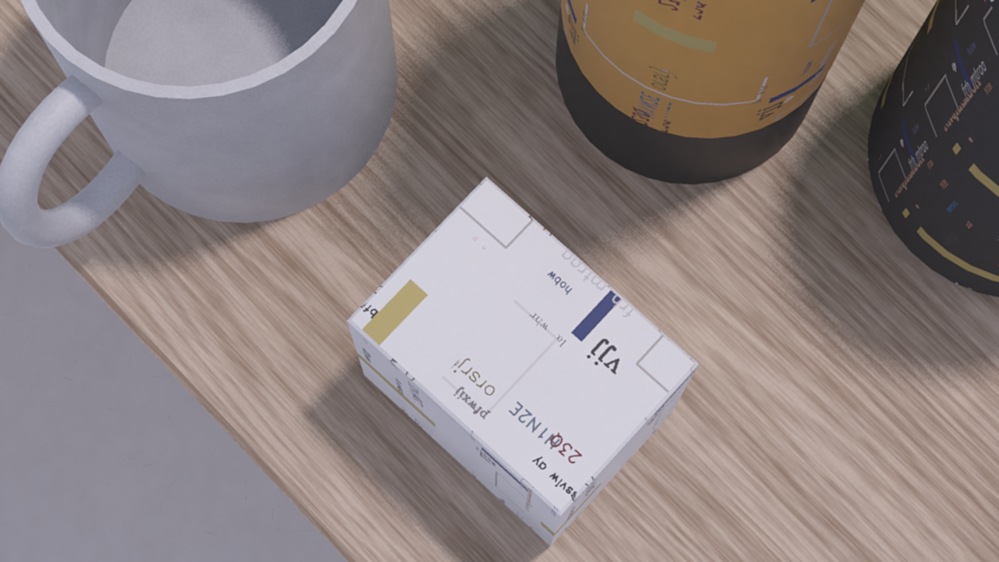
[request] How much depth separates the box at pixel (x=519, y=360) from the spot at (x=303, y=15)?
[reply] 3.5 in
[request] How much depth separates the mug at pixel (x=209, y=131) from the spot at (x=886, y=364)?
[reply] 2.6 in
[request] How far is the spot at (x=326, y=5) from me, looking through this camera?
[reply] 20.2 in
